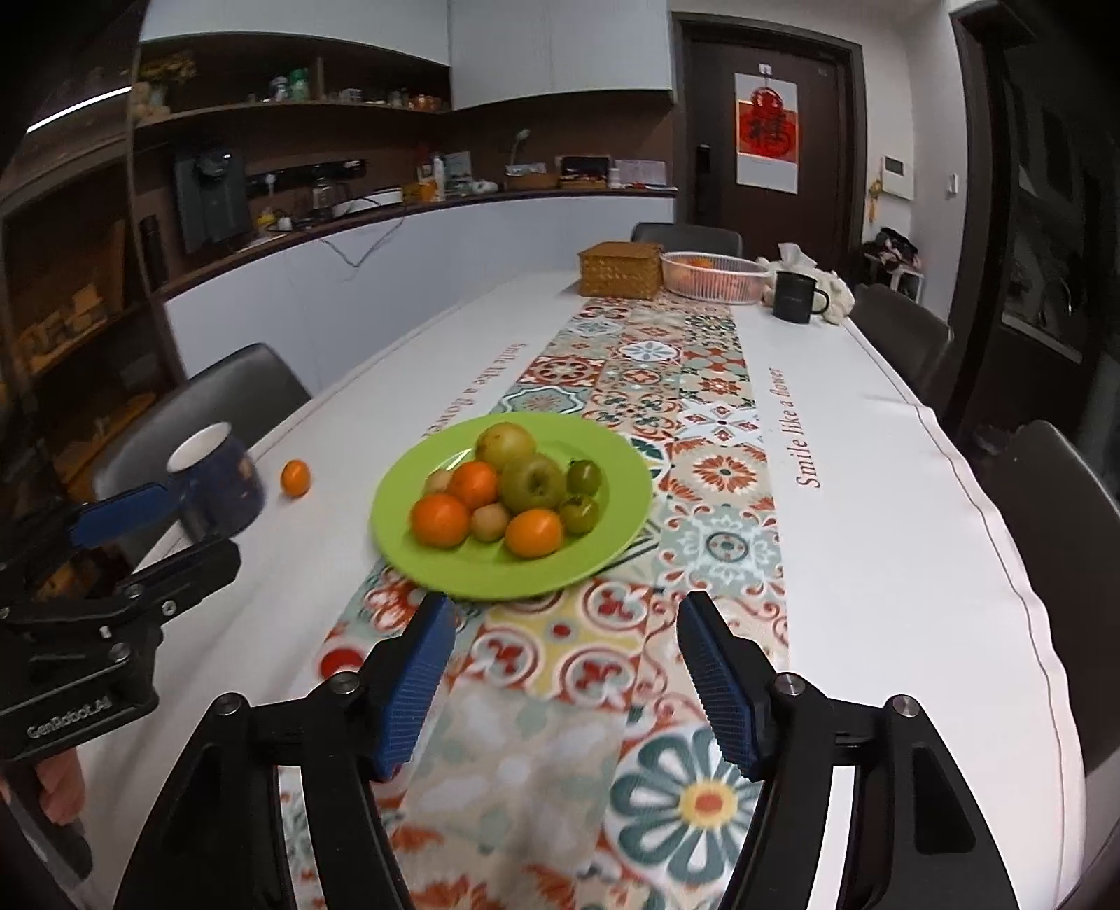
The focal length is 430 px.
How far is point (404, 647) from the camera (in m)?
0.091
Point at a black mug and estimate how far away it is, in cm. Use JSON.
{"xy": [795, 289], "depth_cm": 70.5}
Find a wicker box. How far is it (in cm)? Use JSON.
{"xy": [616, 267], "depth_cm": 80.8}
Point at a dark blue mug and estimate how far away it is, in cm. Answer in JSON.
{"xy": [215, 481], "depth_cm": 29.1}
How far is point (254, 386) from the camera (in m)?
0.495
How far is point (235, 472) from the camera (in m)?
0.309
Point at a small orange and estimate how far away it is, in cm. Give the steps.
Position in the image: (441, 519)
Opposite edges: (439, 493), (439, 547)
Apparent span = 547 - 493 = 54 px
Actual span: about 3.7 cm
Distance = focal length * actual span / apparent span = 430 * 3.7 / 54 = 29.5 cm
